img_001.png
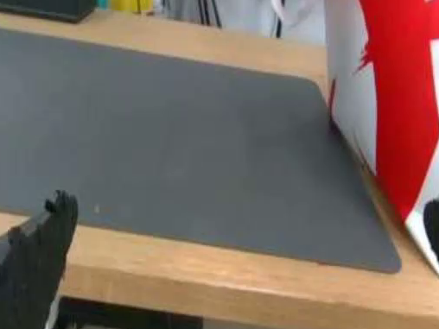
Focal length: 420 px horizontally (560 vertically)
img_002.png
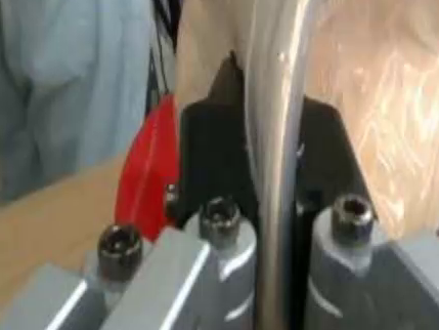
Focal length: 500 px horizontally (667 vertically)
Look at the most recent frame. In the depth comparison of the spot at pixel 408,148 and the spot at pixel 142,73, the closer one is the spot at pixel 408,148.
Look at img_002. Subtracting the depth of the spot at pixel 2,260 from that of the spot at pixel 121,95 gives 48.8 centimeters.
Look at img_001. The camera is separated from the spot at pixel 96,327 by 145.4 centimeters.
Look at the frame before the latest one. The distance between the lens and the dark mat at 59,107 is 46.3 centimeters.
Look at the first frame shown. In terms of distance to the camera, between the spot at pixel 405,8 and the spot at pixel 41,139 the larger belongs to the spot at pixel 41,139.
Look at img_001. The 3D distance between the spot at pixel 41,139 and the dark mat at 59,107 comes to 6.9 centimeters.
